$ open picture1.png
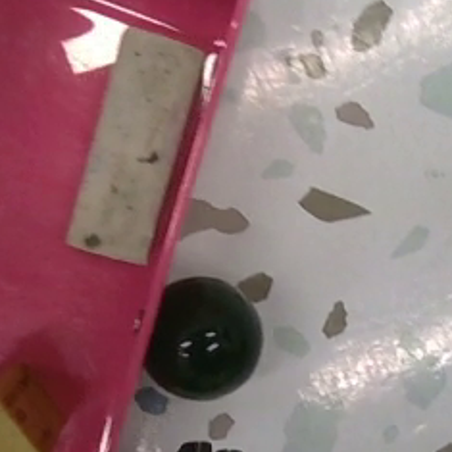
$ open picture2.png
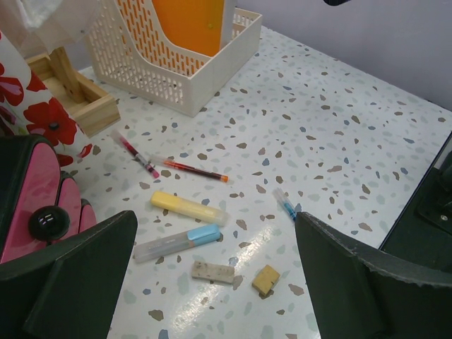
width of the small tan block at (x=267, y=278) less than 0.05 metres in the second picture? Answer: Yes.
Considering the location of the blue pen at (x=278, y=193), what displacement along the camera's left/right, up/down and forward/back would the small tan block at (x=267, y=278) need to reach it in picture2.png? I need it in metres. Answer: right: 0.030 / up: 0.101 / forward: 0.092
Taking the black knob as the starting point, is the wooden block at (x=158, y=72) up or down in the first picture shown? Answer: up
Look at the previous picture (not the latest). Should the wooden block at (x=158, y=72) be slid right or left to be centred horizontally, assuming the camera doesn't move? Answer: right
